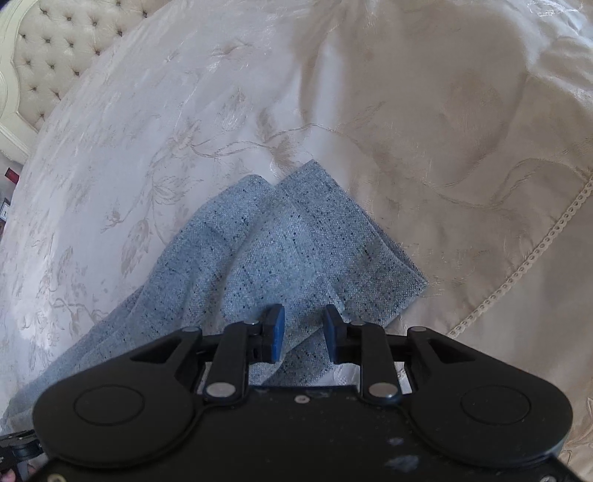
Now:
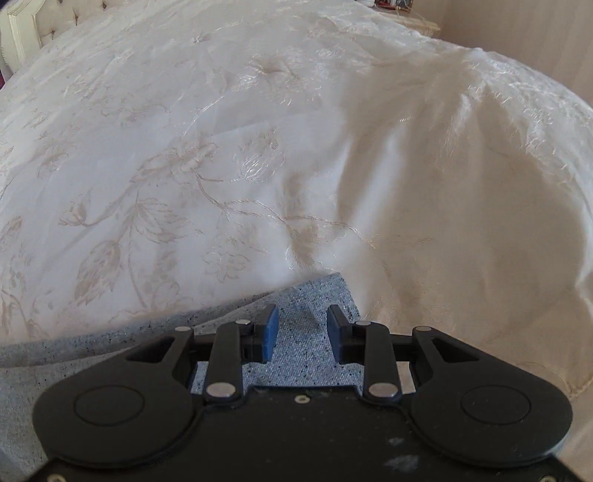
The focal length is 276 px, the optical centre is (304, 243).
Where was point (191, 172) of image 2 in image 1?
[187, 146]
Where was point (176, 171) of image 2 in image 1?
[175, 151]
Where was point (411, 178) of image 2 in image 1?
[355, 67]
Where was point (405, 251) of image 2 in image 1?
[364, 120]
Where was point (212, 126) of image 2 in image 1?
[194, 110]
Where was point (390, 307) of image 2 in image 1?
[365, 169]
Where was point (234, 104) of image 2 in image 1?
[207, 87]
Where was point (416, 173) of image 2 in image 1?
[358, 62]
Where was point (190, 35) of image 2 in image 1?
[160, 59]
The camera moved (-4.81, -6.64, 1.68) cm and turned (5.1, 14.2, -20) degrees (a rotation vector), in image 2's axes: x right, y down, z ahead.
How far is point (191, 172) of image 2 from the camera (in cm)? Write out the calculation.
Same point in image 1: (187, 146)
Lens distortion: too large to triangulate
Estimated depth: about 21.9 cm
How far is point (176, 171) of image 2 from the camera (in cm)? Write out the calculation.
Same point in image 1: (175, 151)
Lens distortion: too large to triangulate
Estimated depth: about 21.9 cm
